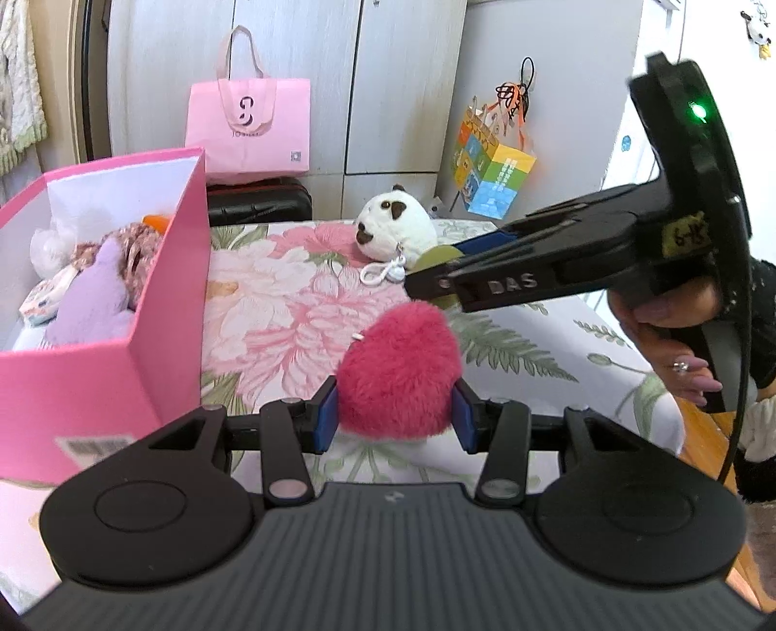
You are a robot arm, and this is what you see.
If this image were split down the middle into two tiles, which tile would lack the part of the pink box near x=114, y=380, right or left?
Answer: right
Were the photo reflected across its horizontal midline, where would the pink box near x=114, y=380 end up, right or left?
Answer: left
